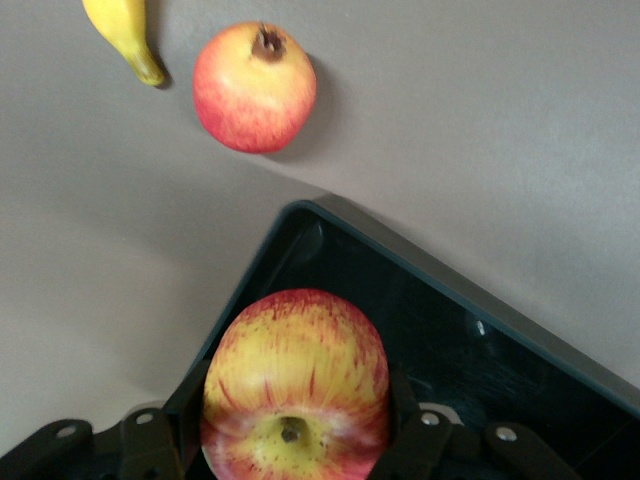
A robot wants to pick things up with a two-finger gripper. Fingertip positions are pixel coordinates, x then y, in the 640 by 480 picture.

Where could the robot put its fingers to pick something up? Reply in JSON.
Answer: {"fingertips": [[241, 161], [276, 15]]}

